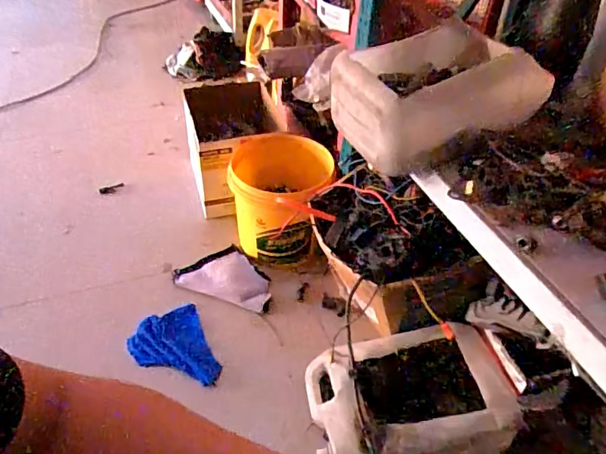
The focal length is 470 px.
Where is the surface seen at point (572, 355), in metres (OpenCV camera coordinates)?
(0.326, 0.155, 0.585)

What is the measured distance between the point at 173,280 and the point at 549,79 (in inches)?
35.13

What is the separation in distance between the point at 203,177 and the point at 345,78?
57.4cm

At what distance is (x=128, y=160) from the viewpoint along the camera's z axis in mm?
1521

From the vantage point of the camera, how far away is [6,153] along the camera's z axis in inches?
57.08

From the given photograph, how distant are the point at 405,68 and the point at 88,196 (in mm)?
979

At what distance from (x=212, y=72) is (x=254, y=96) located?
1.636 ft

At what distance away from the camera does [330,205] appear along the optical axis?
1.028 meters

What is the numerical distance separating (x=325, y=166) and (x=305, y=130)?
262 mm

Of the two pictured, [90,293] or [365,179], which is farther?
[90,293]

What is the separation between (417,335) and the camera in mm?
931

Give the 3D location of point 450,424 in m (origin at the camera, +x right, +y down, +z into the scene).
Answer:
(0.253, 0.340, 0.830)

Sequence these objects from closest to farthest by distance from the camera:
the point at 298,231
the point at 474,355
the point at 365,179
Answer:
the point at 474,355 → the point at 365,179 → the point at 298,231

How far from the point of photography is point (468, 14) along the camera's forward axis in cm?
99.7

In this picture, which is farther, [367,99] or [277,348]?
[277,348]

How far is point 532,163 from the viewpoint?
2.304ft

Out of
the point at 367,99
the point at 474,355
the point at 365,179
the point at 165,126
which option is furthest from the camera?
the point at 165,126

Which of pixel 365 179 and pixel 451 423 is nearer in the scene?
pixel 451 423

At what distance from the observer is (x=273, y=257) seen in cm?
119.7

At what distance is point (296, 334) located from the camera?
1053 millimetres

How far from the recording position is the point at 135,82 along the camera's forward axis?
2.021 m

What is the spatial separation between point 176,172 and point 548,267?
112.6 cm

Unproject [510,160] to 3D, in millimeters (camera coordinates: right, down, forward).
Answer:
(316, -101, 721)
